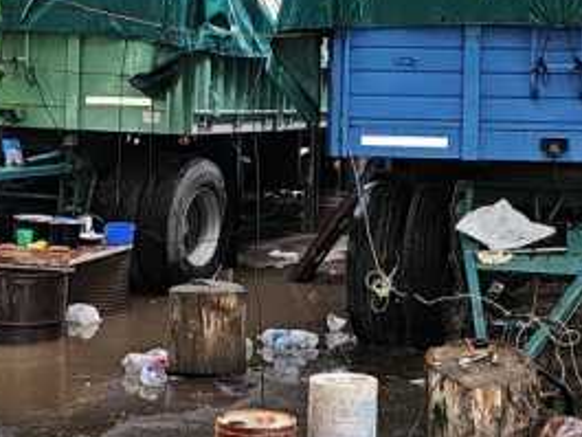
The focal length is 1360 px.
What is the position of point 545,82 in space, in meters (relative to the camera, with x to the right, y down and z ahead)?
(1.42, -0.76, 7.45)

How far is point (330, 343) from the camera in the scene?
902 cm

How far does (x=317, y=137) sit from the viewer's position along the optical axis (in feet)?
46.6

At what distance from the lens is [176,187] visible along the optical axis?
1068 centimetres

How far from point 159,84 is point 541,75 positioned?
140 inches

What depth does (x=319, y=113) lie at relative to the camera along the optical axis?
8.41 meters

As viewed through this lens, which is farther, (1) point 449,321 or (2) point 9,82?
(2) point 9,82

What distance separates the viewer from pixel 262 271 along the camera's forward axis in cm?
1264

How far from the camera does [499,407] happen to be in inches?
229

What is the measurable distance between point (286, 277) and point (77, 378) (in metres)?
4.53

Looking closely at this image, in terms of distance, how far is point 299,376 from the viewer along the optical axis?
8101 mm

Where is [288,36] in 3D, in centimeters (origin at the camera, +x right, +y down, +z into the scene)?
(-1, -110, 816)

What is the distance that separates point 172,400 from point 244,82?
4575 mm

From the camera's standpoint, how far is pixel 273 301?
10864mm

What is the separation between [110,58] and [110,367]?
2907mm

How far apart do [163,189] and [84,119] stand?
33.8 inches

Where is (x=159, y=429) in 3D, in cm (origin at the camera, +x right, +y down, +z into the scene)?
(-63, 102, 671)

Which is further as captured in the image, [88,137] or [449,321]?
[88,137]

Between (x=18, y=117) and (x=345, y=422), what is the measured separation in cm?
553

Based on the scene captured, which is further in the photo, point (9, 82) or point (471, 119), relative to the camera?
point (9, 82)

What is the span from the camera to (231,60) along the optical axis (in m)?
11.1
